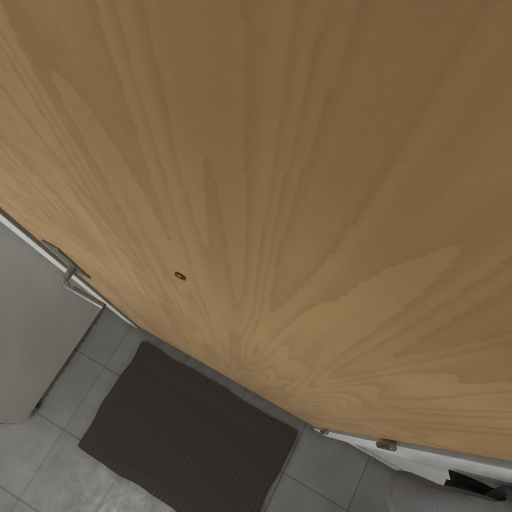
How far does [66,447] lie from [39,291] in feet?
2.648

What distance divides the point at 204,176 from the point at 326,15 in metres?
0.149

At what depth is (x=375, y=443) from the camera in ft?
3.550

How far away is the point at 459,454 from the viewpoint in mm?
655

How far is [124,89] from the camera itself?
22.5 centimetres

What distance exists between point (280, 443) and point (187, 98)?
75.82 inches

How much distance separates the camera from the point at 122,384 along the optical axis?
1.972 meters

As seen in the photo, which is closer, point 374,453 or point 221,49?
point 221,49

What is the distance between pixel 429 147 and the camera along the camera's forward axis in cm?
15.4

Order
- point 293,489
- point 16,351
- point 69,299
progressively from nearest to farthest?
point 16,351
point 69,299
point 293,489

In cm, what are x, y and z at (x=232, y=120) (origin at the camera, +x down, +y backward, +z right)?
(-6.1, -20.0, -1.0)

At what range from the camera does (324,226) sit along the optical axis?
245mm

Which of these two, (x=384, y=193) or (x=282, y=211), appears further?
(x=282, y=211)

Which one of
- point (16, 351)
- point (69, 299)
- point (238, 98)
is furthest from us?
point (69, 299)

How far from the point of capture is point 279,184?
22.9 cm

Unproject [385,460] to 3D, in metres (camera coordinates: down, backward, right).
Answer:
(0.851, -1.866, 0.539)

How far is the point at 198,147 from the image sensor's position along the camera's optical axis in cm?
23.9

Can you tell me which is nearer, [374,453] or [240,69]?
[240,69]

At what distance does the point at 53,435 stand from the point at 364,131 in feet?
6.981

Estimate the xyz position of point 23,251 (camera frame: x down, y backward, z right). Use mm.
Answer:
(-13, -1308, -678)

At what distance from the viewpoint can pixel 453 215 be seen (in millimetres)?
180

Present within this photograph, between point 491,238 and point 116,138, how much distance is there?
221 millimetres

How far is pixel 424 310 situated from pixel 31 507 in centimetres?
209.5
